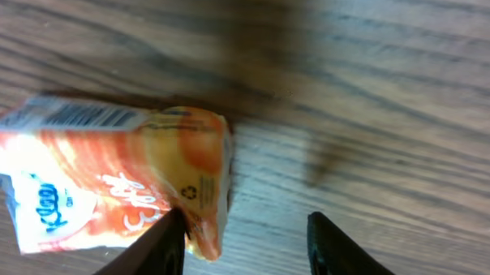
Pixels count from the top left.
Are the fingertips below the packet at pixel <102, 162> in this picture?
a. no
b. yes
b
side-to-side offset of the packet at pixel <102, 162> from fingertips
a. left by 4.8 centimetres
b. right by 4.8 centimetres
a
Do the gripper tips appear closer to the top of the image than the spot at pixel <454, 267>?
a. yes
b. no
a
